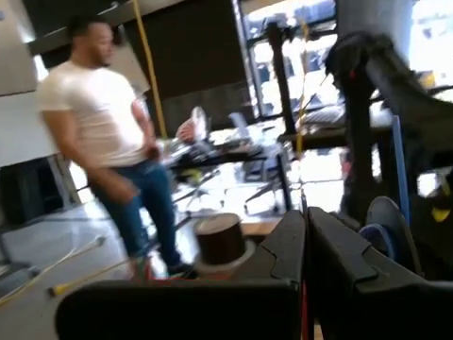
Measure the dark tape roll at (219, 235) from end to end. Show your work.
Real size: about 10.6 cm
Edge pixels: (214, 216), (226, 263)
Size in the image = sqrt((226 - 214)^2 + (263 - 216)^2) = 49 px
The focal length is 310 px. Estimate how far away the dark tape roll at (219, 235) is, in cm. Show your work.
Depth = focal length * real size / size in the image = 310 * 10.6 / 49 = 67.1 cm
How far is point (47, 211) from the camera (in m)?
3.90
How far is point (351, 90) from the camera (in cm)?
50.4
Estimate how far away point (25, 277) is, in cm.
256.9
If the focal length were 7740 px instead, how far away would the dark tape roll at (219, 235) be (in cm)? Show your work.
Depth = focal length * real size / size in the image = 7740 * 10.6 / 49 = 1674.4 cm
